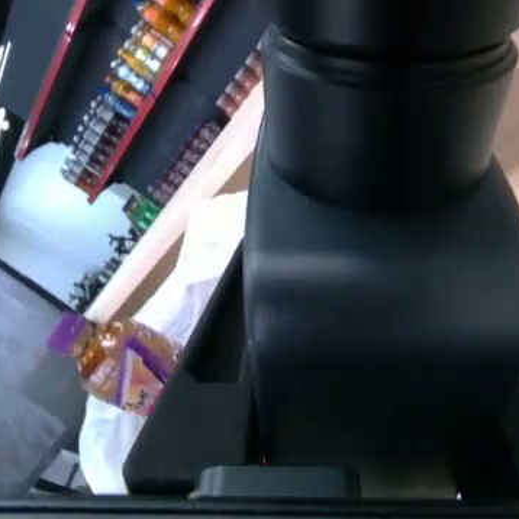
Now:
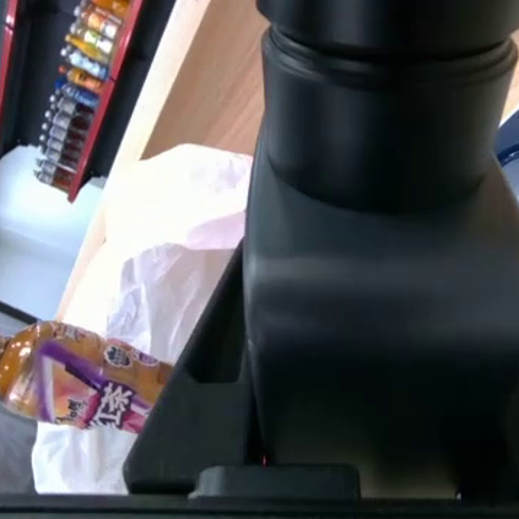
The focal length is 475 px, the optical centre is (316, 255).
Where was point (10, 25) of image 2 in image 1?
[70, 32]
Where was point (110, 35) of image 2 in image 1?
[160, 56]
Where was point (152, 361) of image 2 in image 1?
hidden
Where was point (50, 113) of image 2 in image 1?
[87, 117]
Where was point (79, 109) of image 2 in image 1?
[116, 118]
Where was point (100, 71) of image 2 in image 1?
[144, 87]
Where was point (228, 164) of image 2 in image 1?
hidden
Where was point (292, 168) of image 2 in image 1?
on the gripper
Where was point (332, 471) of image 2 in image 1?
on the gripper
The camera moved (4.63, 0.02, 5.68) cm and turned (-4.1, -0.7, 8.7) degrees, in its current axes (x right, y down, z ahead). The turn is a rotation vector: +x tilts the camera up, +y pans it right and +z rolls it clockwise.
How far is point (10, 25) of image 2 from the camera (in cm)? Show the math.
Match in image 1: (70, 32)
Lens distortion: small
With the camera's turn undone = (70, 32) rotated by (4.1, 0.7, -8.7) degrees = (35, 32)
Shift in x = 35 - 10 = 25 px
Pixels from centre = 35 - 316 = -281 px
Depth = (focal length * move right - pixels from centre * move ahead) / shift = (475 * 4.63 - (-281) * 5.68) / 25 = (2199.25 - (-1596.08)) / 25 = 3795.33 / 25 = 151.8 cm
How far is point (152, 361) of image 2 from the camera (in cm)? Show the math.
Match in image 1: hidden, so can't triangulate
Estimated depth ~ 32.7 cm
